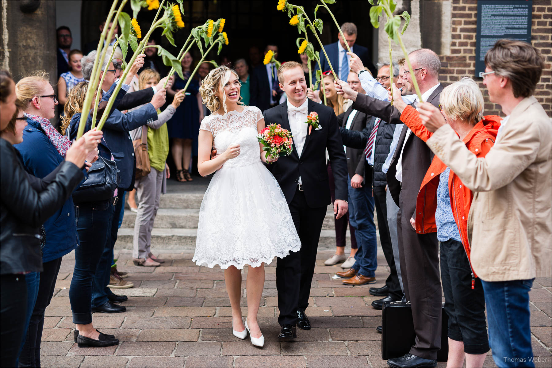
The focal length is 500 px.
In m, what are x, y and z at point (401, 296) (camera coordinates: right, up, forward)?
(1.14, -1.02, 4.52)

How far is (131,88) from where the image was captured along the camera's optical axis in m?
6.19

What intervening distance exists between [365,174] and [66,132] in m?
2.97

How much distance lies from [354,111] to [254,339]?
278 centimetres

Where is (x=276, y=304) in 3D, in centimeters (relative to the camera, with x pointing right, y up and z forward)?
(1, -113, 468)

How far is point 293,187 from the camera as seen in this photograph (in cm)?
400

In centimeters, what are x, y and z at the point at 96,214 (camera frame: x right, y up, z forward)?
(-137, -23, 381)

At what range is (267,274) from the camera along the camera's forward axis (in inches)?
219

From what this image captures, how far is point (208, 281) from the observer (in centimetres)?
536

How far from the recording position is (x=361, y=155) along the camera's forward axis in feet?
17.9

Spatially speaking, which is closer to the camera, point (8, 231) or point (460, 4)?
point (8, 231)

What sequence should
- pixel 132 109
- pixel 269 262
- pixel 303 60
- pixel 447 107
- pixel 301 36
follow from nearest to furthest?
pixel 447 107, pixel 269 262, pixel 132 109, pixel 303 60, pixel 301 36

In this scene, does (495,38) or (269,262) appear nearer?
(269,262)

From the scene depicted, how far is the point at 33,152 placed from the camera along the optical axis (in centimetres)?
289

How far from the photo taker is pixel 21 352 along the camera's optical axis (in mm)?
2916

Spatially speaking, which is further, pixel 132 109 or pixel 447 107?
pixel 132 109

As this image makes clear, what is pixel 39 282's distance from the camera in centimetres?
292

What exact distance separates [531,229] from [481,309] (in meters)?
0.76

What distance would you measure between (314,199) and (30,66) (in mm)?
5120

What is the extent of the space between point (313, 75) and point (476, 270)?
5.90 m

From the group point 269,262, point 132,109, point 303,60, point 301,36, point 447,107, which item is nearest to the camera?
point 447,107

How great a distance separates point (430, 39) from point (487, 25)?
794mm

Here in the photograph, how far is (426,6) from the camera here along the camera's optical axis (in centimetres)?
708
